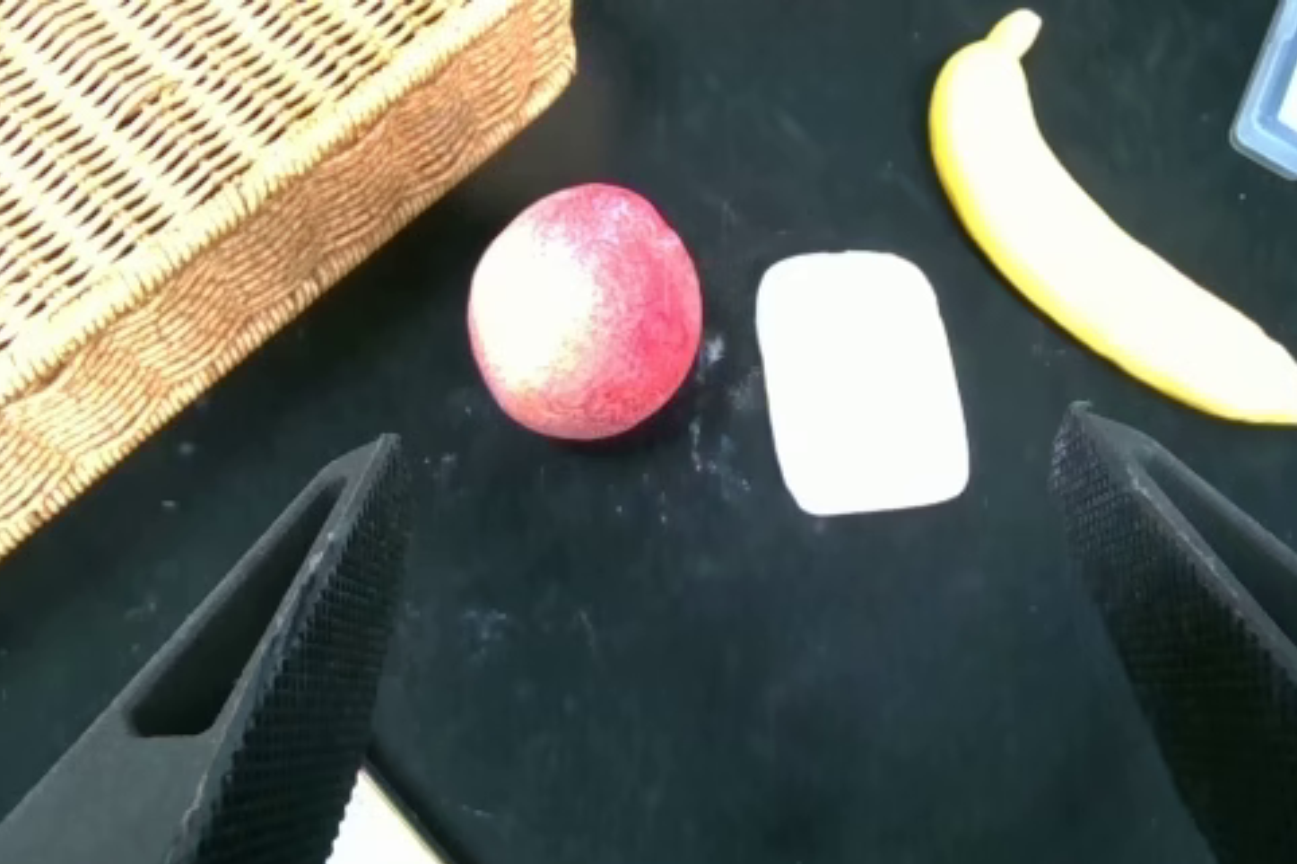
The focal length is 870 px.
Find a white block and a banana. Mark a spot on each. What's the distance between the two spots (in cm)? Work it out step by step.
White block: at (865, 378), depth ≈ 28.5 cm
Banana: at (1104, 238), depth ≈ 28.9 cm
Offset across the image ≈ 9.4 cm
Depth offset = 28.9 - 28.5 = 0.4 cm
Total distance = √(offset across the image² + depth offset²) = √(9.4² + 0.4²) = 9.4 cm
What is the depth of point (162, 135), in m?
0.28
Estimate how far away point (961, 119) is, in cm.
29.7
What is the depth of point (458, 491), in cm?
27.4
